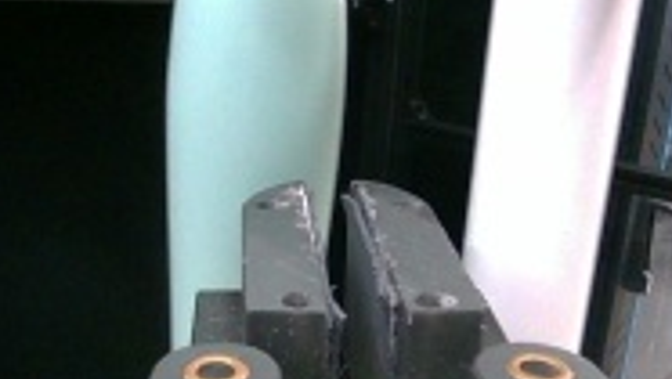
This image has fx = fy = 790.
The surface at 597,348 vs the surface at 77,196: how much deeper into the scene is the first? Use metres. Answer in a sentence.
From the viewpoint, the surface at 597,348 is farther than the surface at 77,196 by approximately 0.32 meters.
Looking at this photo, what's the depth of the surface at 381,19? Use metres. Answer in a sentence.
In this image, the depth of the surface at 381,19 is roughly 1.43 meters.
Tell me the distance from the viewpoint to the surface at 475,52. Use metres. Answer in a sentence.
Relative to the camera, the surface at 475,52 sits at a depth of 1.44 meters.
